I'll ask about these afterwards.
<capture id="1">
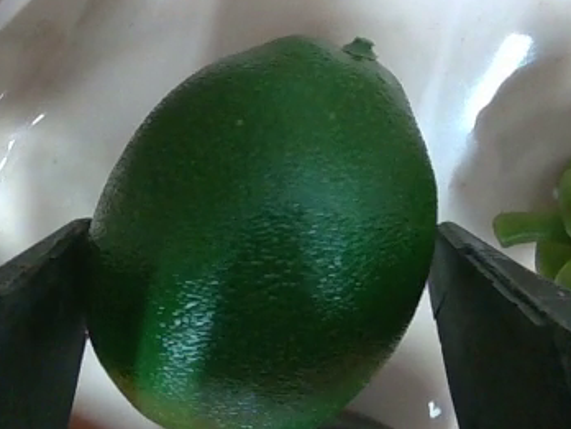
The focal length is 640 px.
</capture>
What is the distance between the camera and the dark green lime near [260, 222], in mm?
108

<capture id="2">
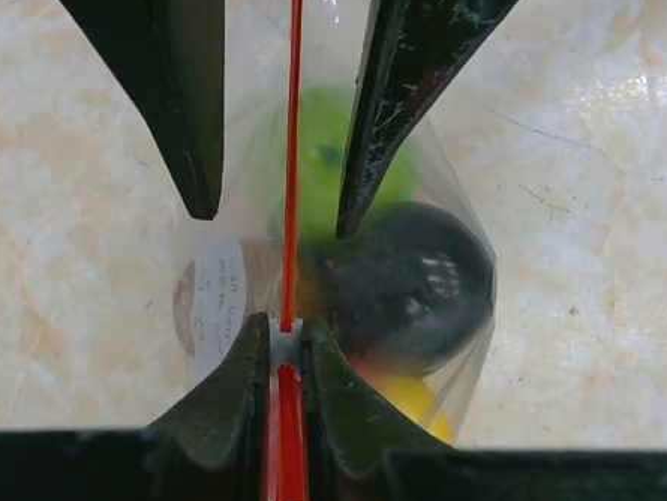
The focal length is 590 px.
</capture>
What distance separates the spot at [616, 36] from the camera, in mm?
360

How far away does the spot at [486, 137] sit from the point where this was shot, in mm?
369

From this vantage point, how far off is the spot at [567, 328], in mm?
353

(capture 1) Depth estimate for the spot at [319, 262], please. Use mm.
110

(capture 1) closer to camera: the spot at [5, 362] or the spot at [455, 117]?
spot at [5, 362]

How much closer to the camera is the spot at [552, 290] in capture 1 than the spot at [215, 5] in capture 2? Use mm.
21

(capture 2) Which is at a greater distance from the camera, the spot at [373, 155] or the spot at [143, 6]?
spot at [373, 155]

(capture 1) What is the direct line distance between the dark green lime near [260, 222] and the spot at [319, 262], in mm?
12

